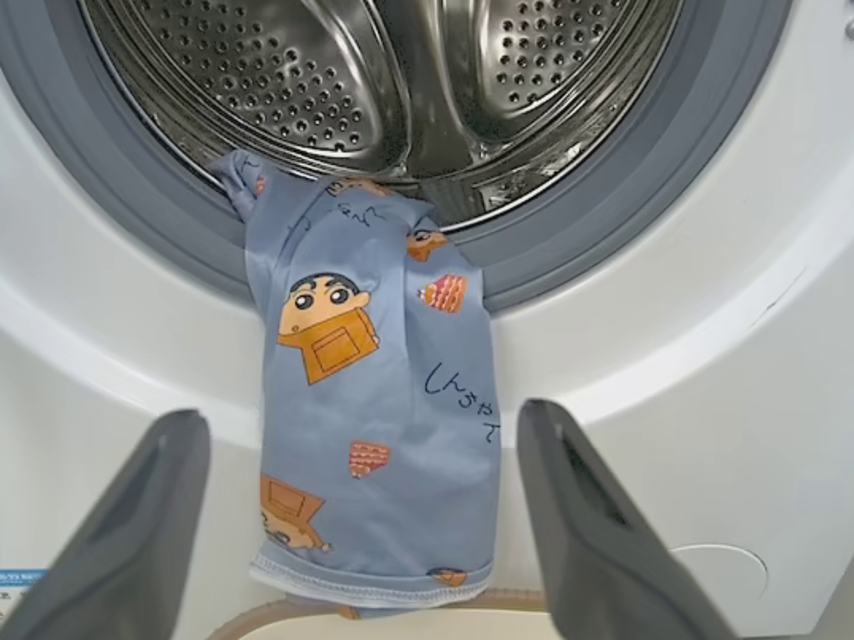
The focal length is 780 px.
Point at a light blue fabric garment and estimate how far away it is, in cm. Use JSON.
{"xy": [369, 294], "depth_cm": 36.3}
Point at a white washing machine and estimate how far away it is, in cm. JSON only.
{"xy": [700, 162], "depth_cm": 34.9}
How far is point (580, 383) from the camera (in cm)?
41.5
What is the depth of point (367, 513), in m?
0.38
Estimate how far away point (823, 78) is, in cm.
32.7
